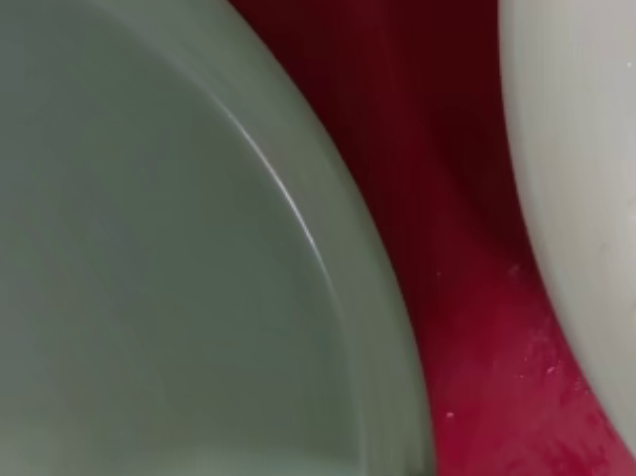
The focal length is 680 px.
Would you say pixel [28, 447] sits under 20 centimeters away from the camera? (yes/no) yes
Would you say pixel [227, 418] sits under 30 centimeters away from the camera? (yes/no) yes
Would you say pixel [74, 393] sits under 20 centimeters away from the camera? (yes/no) yes
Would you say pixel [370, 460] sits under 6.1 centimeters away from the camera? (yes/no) no
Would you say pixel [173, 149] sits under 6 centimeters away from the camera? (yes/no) no
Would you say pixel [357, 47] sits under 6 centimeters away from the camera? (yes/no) no
